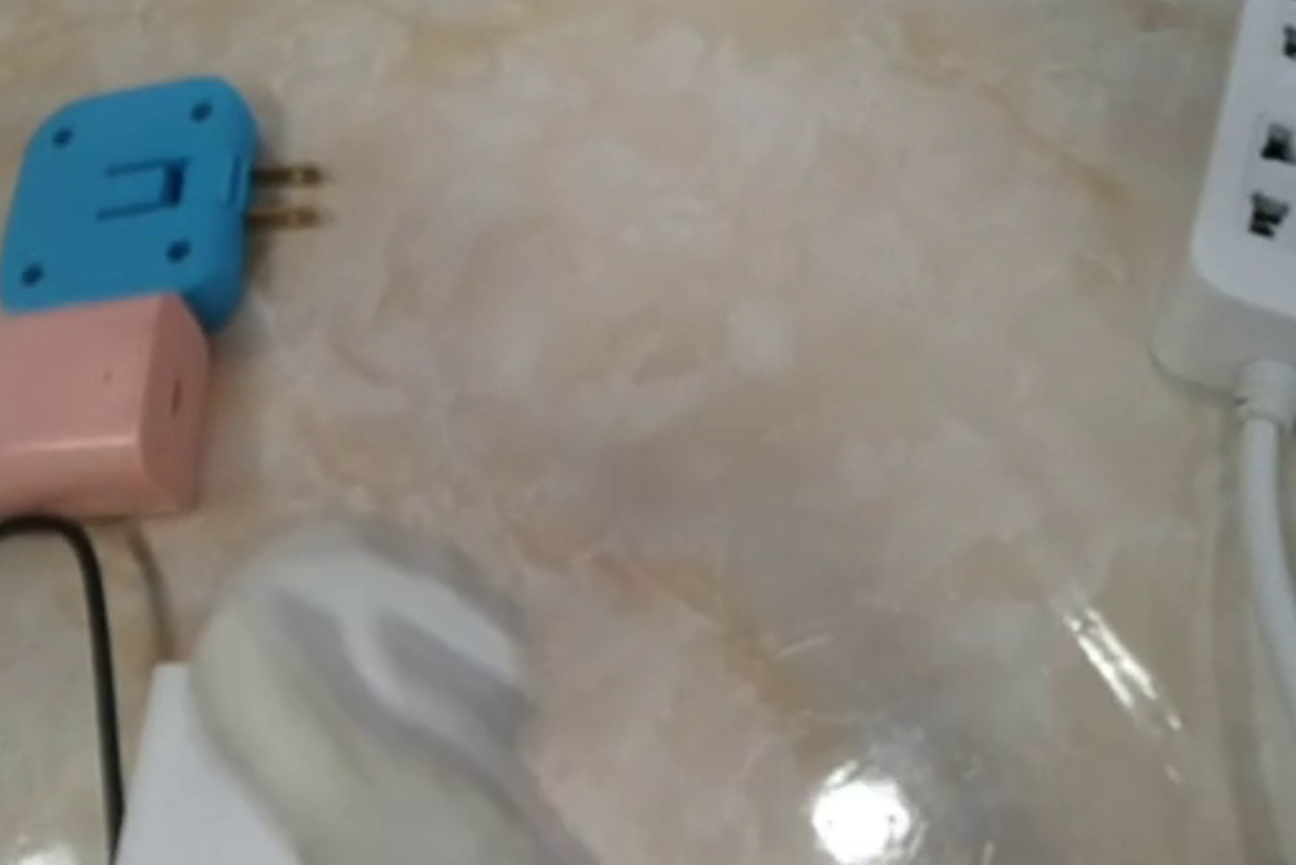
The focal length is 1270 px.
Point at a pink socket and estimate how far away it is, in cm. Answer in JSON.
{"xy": [88, 395], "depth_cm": 23.7}
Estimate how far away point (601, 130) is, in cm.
28.5
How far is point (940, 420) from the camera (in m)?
0.24
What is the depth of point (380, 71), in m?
0.30
